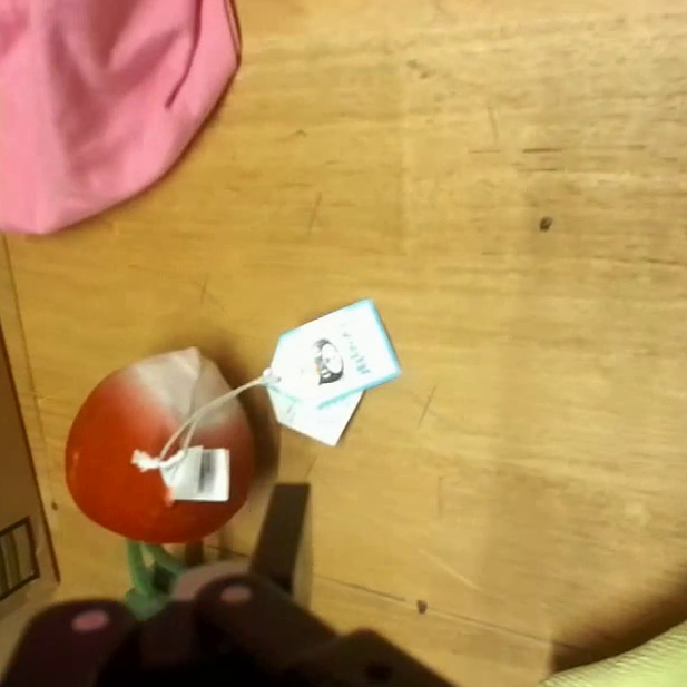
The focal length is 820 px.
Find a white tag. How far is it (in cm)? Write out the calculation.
Pixel: (199, 476)
Endpoints: (162, 474), (229, 474)
Apparent span = 229 - 162 = 67 px
True span ≈ 2.6 cm
Depth = focal length · true span / apparent span = 820 · 2.6 / 67 = 31.8 cm
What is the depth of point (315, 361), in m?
0.32
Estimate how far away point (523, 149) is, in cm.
27.2
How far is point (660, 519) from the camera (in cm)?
29.0
